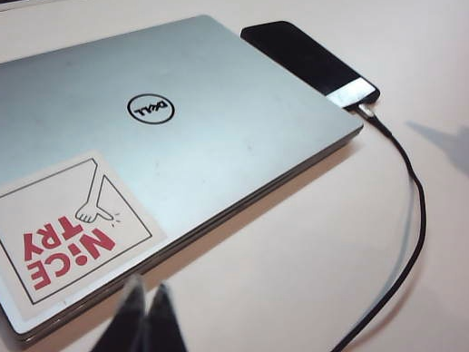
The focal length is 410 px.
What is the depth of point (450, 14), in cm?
65.9
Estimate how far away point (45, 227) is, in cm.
25.0
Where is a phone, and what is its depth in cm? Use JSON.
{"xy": [281, 39], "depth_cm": 49.1}
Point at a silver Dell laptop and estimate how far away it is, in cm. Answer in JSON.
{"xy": [83, 161], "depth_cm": 29.3}
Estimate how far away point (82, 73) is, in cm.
36.9
